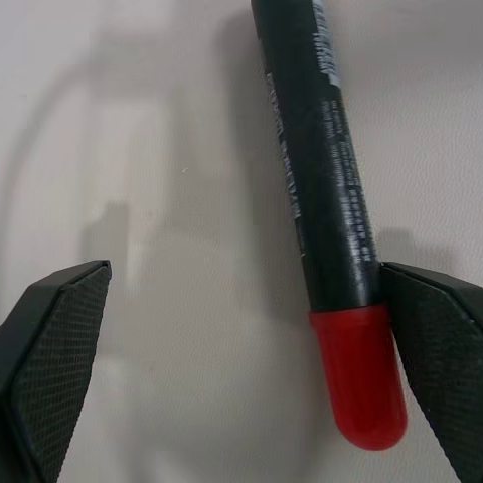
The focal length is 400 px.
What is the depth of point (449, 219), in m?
0.10
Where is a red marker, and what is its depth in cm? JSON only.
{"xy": [336, 201], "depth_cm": 9.5}
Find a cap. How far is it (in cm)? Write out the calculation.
Pixel: (357, 378)
Edge pixels: (347, 310), (374, 450)
Size in pixels = sqrt((374 - 347)**2 + (450 - 310)**2) = 143 px
Real size ~ 3.2 cm
Distance from the camera = focal length * real size / size in pixels = 400 * 3.2 / 143 = 9.0 cm
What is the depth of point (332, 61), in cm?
10.0
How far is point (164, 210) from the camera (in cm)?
12.4
